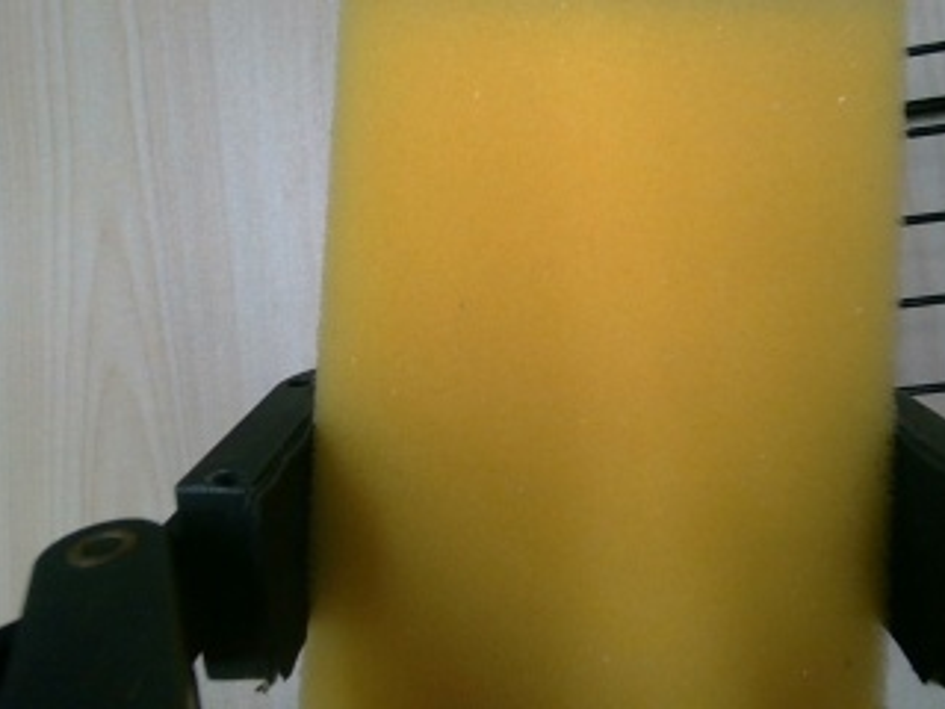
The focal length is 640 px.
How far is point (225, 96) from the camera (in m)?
0.186
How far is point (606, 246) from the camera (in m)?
0.066
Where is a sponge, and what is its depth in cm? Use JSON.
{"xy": [606, 353], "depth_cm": 6.7}
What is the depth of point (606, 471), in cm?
6.7
